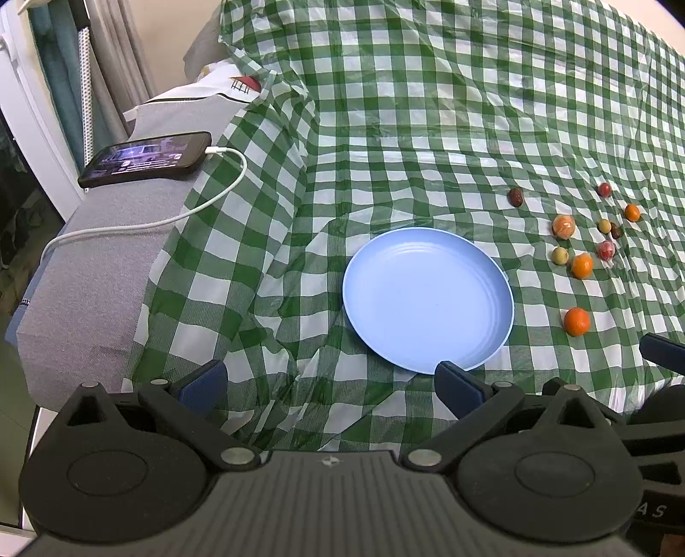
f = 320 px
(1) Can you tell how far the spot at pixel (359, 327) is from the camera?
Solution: 0.33m
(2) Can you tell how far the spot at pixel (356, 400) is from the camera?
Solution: 0.29m
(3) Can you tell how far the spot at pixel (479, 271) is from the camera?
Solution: 0.37m
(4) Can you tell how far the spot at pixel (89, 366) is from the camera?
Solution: 0.17m
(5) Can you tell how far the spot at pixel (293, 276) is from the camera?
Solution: 0.38m
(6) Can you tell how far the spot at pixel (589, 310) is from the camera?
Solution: 0.33m
